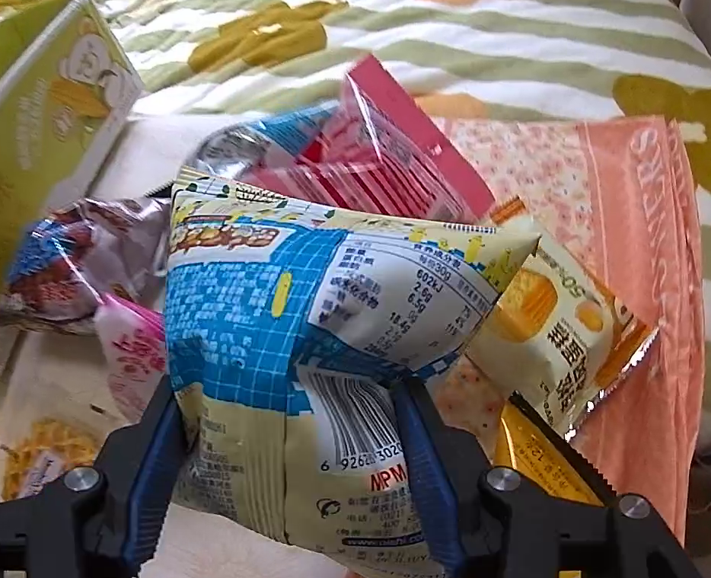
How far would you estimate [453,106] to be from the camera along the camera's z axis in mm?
577

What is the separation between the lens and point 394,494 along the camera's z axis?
95 mm

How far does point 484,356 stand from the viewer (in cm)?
20.2

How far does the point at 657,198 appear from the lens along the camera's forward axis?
0.821 feet

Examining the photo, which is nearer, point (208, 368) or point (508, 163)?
point (208, 368)

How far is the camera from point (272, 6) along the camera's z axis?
2.506ft

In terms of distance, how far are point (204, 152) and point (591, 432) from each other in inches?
9.99

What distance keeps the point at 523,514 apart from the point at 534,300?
0.444ft

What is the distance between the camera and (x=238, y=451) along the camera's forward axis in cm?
9.2

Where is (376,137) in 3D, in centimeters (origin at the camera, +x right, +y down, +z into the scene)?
(1.1, -7.2, 21.5)

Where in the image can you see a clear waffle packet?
[52,451]

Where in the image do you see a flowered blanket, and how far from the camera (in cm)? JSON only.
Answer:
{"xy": [440, 33], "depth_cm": 65.6}

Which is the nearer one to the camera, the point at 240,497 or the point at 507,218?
the point at 240,497

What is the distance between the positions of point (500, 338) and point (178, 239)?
13.5 centimetres

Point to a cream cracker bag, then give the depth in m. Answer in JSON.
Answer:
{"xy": [562, 330], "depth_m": 0.185}

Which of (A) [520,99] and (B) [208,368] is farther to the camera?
(A) [520,99]

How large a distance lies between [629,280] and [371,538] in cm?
22.8

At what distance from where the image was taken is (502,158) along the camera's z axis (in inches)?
11.87

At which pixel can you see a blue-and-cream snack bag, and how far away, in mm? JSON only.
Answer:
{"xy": [326, 314], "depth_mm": 97}

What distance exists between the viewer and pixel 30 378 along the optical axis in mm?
252

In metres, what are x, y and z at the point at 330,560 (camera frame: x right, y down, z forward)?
(-0.008, 0.130, 0.197)

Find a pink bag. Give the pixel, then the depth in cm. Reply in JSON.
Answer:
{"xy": [387, 154], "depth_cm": 21.1}
